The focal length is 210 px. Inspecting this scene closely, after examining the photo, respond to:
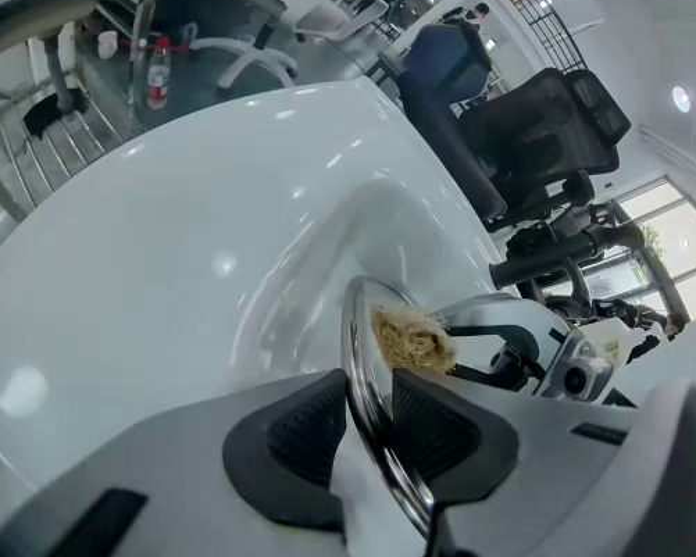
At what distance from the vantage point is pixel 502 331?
0.401 feet

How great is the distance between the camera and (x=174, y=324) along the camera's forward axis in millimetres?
78

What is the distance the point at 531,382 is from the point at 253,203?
0.221 metres

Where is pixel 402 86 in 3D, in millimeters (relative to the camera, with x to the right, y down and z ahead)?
(142, -541, 447)

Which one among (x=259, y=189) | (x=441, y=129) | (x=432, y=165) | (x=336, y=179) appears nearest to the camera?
(x=259, y=189)

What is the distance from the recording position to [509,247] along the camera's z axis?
104.4 centimetres

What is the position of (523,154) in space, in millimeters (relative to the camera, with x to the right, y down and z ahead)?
(698, -494, 598)

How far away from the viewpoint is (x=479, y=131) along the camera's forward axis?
672 mm

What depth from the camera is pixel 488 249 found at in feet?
0.933

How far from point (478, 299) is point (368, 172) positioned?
5.25 inches

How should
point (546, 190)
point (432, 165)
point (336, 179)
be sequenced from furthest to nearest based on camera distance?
point (546, 190) → point (432, 165) → point (336, 179)

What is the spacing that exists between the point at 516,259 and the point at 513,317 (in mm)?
212

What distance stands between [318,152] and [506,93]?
1021 millimetres

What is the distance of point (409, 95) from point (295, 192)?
0.579 metres

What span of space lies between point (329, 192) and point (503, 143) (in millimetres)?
951

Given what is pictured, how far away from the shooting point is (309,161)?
13.3 centimetres

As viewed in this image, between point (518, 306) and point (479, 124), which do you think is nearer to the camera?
point (518, 306)

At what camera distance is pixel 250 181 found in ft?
0.345

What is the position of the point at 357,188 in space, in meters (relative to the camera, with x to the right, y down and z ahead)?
(0.007, -0.071, 0.156)

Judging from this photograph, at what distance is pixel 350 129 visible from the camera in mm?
161

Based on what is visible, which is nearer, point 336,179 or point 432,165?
point 336,179

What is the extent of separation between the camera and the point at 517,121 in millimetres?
554

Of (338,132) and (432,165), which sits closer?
(338,132)
